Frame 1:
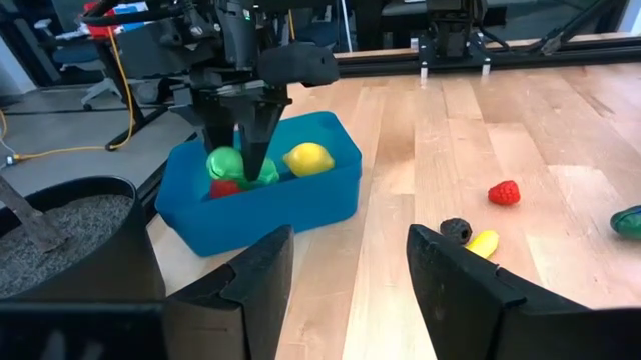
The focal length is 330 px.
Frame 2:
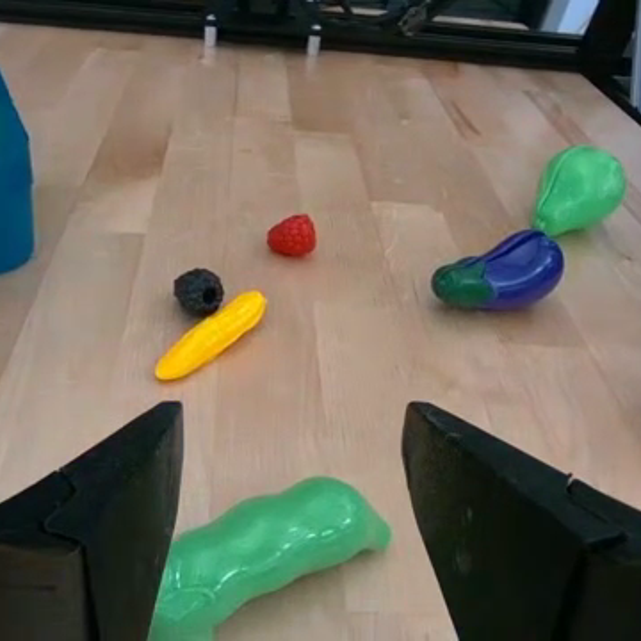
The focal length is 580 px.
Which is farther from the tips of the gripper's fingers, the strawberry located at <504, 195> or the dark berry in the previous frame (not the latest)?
The strawberry.
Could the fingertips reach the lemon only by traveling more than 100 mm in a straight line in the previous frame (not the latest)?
Yes.
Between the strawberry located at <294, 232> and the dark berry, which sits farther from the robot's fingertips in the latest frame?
The strawberry.
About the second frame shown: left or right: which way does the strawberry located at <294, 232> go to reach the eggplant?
Right.
